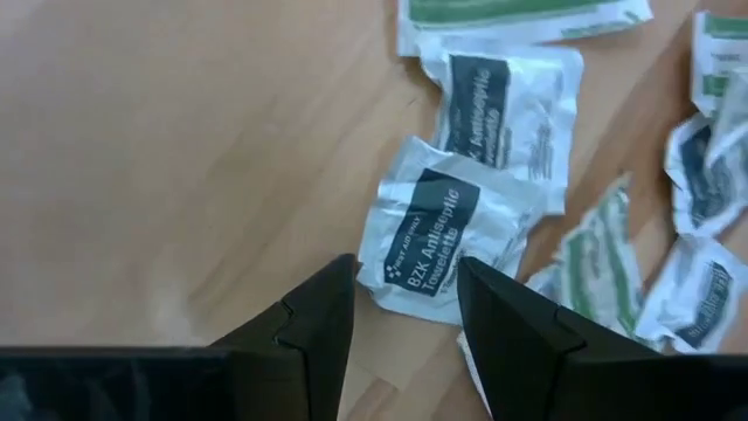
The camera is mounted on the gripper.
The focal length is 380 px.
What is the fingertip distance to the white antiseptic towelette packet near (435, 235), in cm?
1.5 centimetres.
